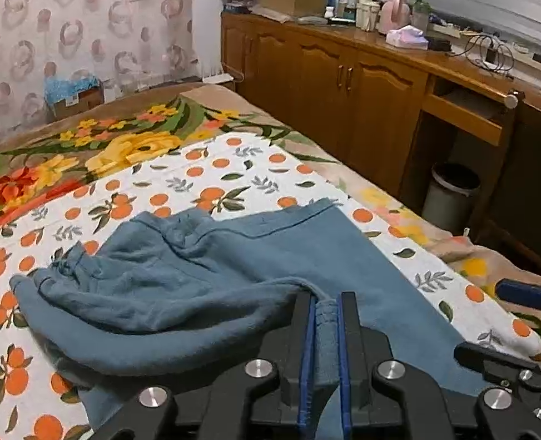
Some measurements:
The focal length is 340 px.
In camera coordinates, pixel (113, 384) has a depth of 20 centimetres.
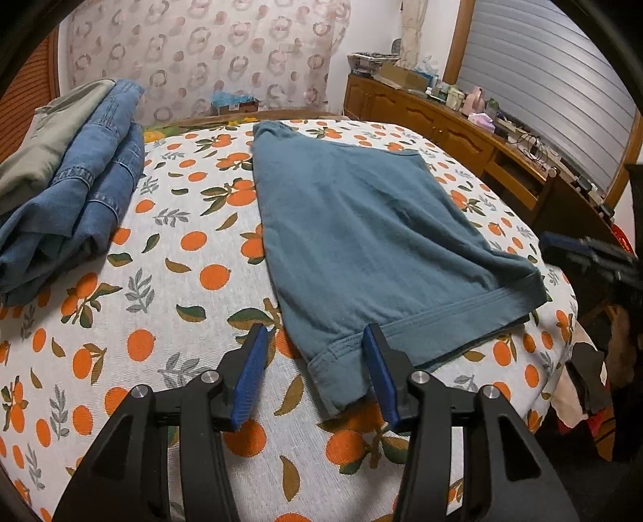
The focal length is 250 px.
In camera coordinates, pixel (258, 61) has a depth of 134 centimetres.
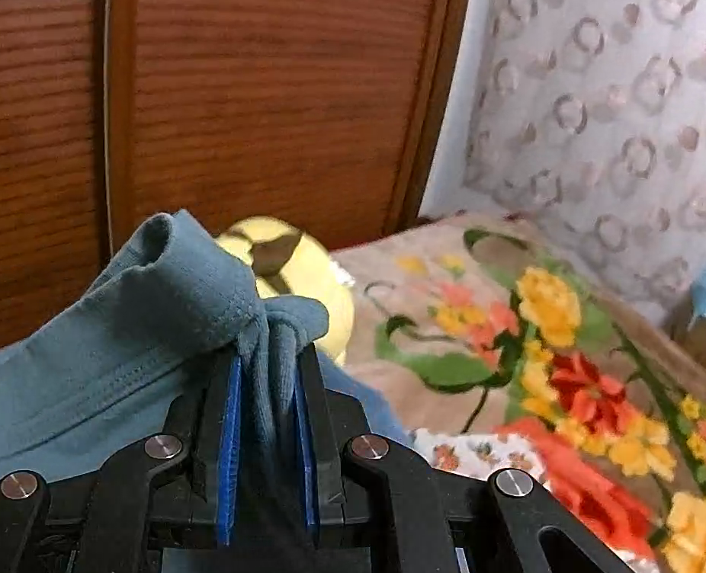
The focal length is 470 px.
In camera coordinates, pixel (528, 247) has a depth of 113 centimetres.
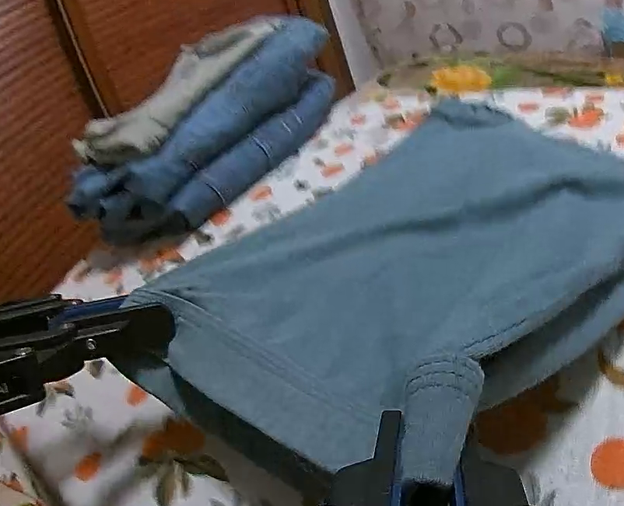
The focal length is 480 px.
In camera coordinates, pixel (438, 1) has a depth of 196 centimetres.
